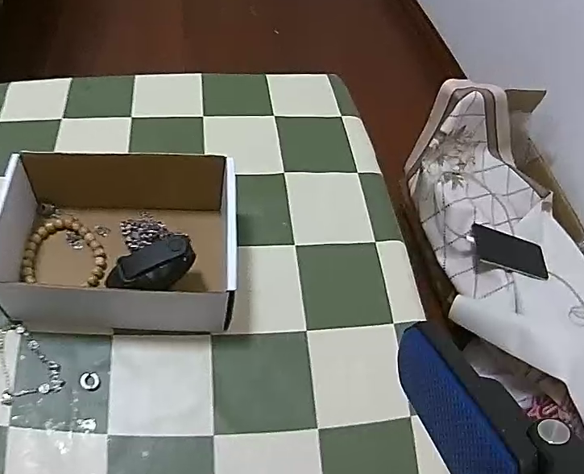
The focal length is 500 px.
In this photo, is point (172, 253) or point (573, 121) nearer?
point (172, 253)

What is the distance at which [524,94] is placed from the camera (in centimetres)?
84.7

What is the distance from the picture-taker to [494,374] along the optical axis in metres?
0.769

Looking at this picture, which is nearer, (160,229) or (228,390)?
(228,390)

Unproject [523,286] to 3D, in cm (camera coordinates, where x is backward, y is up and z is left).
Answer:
(-75.1, -8.7, -38.3)

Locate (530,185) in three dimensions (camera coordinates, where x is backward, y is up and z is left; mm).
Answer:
(-903, 88, -478)

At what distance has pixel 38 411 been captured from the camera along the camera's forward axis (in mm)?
320

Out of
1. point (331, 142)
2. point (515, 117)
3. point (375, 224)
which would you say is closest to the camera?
point (375, 224)

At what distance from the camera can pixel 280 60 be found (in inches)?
51.10

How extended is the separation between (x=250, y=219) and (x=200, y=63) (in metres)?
0.931

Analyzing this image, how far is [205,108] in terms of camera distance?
0.517 metres

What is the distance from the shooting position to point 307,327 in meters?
0.401

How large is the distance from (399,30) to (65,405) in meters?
1.498

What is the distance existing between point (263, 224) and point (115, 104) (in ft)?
0.710

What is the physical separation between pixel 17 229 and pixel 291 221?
0.788 feet

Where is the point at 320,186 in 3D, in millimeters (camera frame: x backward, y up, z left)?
(-482, 49, -28)

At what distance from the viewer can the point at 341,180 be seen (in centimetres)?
49.1

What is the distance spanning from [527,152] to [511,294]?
14.27 inches

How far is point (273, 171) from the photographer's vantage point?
1.585 ft

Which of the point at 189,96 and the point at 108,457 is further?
the point at 189,96

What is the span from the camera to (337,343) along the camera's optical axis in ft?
1.305

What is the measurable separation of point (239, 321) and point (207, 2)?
4.321 ft

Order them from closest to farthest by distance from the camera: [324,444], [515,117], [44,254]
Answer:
[324,444]
[44,254]
[515,117]
